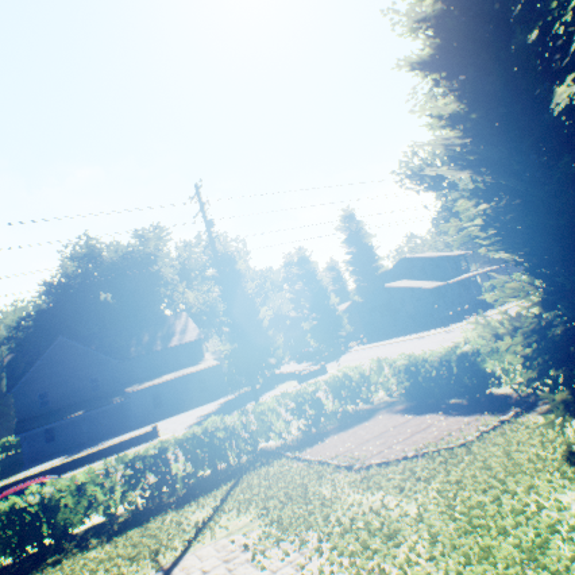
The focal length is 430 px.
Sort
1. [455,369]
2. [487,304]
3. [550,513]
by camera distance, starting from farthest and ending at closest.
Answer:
[487,304]
[455,369]
[550,513]

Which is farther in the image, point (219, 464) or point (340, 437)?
point (219, 464)

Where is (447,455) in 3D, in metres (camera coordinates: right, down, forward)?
(3.89, 4.01, 11.53)

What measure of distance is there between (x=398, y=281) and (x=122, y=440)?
43.9m

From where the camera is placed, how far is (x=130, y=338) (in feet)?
174

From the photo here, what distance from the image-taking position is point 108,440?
4001 centimetres

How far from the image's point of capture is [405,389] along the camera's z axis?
18223mm

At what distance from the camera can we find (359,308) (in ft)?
204

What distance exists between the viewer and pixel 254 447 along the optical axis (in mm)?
16938

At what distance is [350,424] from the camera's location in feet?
58.8

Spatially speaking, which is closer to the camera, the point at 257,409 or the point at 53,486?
the point at 53,486

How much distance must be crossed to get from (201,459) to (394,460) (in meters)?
7.15

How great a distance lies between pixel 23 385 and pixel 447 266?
5639 centimetres

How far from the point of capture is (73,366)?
47105 mm

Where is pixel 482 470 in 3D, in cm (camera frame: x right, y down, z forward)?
(409, 376, 998)

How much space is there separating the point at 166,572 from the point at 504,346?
8505mm

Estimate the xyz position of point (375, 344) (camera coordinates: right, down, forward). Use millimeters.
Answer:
(9956, 6118, 51415)

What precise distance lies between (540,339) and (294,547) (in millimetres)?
6573

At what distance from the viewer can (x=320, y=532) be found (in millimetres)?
9593

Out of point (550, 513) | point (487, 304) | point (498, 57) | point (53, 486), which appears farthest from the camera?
point (487, 304)

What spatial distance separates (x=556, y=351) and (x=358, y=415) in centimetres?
1069

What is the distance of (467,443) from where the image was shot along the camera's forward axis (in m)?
11.8

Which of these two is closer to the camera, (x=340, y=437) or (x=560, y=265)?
(x=560, y=265)
